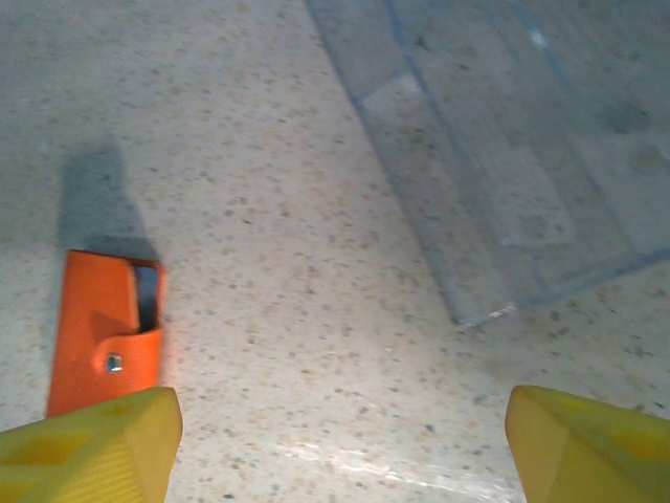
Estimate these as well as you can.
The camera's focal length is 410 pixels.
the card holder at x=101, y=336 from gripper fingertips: 16.6 cm
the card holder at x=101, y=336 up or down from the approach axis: down
